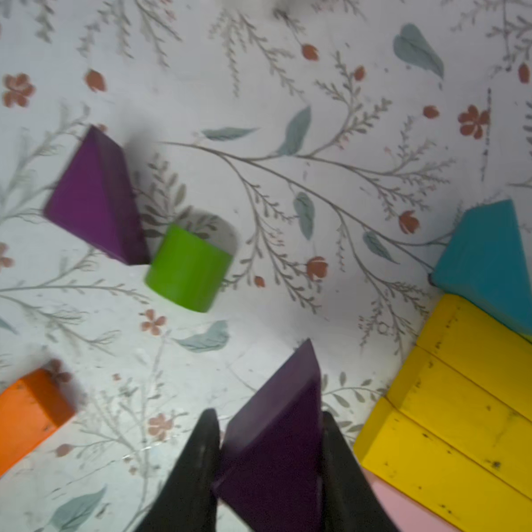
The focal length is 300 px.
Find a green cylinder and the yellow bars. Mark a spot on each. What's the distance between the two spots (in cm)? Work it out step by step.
Green cylinder: pixel (188, 267), depth ≈ 13.6 cm
Yellow bars: pixel (491, 400), depth ≈ 14.3 cm
Difference across the image ≈ 15.6 cm
Depth difference = 14.3 - 13.6 = 0.7 cm
Total distance = √(difference across the image² + depth difference²) = √(15.6² + 0.7²) = 15.6 cm
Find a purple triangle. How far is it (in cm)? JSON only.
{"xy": [274, 451], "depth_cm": 7.8}
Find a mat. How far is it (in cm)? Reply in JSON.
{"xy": [305, 138], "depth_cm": 15.5}
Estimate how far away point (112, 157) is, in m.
0.137
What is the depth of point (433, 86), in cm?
15.7
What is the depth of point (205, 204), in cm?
15.4
